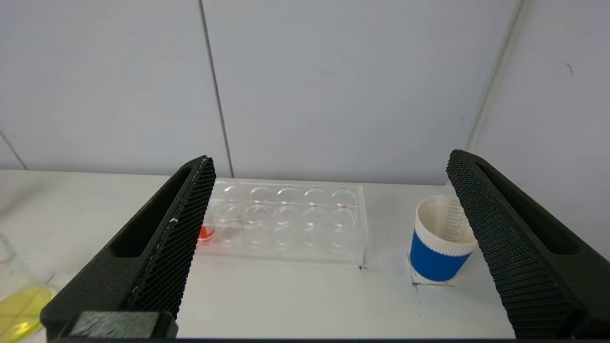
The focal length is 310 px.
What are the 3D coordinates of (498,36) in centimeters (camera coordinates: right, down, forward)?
(25.3, -18.5, 40.8)

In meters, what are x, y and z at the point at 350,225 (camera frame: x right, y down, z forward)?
(0.060, 0.069, 0.432)

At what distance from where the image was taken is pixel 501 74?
0.431 metres

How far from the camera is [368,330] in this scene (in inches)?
13.45

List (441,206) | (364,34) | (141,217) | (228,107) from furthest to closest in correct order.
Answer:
1. (228,107)
2. (364,34)
3. (441,206)
4. (141,217)

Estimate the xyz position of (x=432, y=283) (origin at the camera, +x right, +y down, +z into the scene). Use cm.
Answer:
(15.7, 13.5, 38.5)

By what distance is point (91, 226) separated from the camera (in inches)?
18.21

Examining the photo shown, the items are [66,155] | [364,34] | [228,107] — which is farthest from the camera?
[66,155]

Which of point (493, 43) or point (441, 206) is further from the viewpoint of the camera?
point (493, 43)

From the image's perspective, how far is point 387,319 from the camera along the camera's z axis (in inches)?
13.83

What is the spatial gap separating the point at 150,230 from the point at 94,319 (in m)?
0.032

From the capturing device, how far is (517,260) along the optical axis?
82 mm

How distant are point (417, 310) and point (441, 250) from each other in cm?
8.0

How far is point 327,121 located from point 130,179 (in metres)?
0.366

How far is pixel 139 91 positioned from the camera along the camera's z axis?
0.476 meters

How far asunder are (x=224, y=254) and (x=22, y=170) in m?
0.460

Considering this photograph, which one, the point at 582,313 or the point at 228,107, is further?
the point at 228,107

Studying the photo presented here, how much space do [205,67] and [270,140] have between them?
0.149m

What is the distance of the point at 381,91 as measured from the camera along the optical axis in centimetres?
46.0

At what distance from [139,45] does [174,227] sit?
0.442m

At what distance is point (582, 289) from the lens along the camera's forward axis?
0.067 meters

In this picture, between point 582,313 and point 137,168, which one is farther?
point 137,168

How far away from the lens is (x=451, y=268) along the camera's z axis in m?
0.356
